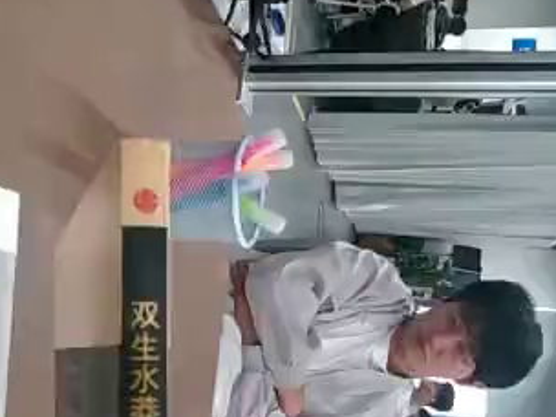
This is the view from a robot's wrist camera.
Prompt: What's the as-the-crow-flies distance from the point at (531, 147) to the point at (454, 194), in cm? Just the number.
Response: 90.5

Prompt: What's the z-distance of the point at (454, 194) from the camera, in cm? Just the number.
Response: 585.4

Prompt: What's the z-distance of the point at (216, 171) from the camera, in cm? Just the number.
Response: 54.4

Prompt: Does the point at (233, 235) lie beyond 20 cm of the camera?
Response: Yes.

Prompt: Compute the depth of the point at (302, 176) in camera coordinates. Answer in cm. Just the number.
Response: 519.1

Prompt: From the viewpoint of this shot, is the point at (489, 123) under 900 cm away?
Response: Yes.

